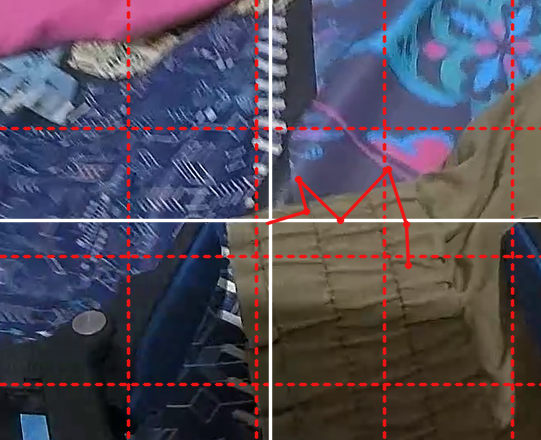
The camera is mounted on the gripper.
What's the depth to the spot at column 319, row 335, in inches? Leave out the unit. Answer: 4.3
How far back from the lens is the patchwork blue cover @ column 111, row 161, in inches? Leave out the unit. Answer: 8.2
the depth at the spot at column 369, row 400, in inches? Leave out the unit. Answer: 4.1
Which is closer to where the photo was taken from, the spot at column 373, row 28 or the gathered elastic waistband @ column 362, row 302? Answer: gathered elastic waistband @ column 362, row 302
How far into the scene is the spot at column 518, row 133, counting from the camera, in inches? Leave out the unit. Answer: 5.0
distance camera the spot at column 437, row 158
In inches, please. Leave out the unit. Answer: 5.9
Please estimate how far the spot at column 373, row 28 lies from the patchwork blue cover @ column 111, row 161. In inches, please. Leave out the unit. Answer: 5.0
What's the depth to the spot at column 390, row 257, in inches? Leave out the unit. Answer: 4.5
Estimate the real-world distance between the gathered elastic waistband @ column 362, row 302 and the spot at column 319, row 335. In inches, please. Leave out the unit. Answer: 0.5
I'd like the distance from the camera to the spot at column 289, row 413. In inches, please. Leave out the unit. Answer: 4.1
